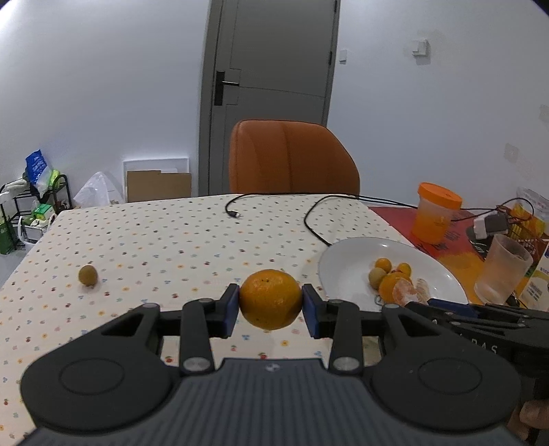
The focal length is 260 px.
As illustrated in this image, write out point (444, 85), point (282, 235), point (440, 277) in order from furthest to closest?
1. point (444, 85)
2. point (282, 235)
3. point (440, 277)

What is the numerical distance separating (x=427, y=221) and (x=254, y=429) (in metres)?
0.524

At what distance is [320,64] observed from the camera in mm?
1502

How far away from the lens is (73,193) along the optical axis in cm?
141.6

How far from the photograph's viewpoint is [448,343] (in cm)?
5.9

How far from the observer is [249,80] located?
4.775ft

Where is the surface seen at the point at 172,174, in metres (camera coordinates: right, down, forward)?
(-0.648, -0.362, 1.551)

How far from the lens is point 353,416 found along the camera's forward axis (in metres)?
0.041

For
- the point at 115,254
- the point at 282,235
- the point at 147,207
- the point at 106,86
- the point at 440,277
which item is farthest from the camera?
the point at 106,86

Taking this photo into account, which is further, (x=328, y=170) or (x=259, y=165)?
(x=328, y=170)

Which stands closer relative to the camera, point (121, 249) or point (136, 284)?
point (136, 284)

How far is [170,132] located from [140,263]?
1.425m

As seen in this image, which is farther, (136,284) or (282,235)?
(282,235)

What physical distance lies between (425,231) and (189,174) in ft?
4.811

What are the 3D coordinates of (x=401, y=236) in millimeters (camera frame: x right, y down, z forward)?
(255, 14, 461)

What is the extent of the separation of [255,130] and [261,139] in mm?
32

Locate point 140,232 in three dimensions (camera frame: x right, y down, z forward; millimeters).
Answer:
(-221, 5, 389)

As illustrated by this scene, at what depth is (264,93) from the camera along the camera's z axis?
152.1cm

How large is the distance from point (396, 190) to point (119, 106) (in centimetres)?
171.0

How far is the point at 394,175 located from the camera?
115.2cm

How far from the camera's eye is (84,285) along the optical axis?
0.261 metres

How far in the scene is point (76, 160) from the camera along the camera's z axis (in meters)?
1.330

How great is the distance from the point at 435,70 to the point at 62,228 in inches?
52.58
